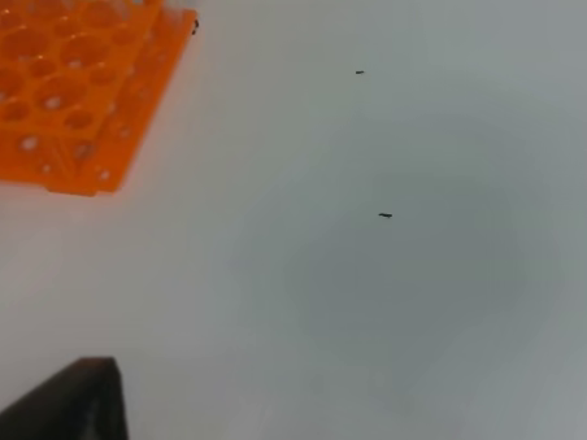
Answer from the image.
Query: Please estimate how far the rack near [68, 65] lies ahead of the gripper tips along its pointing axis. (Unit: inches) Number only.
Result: 14.5
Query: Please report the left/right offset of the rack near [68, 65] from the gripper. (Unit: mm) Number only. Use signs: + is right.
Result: -182
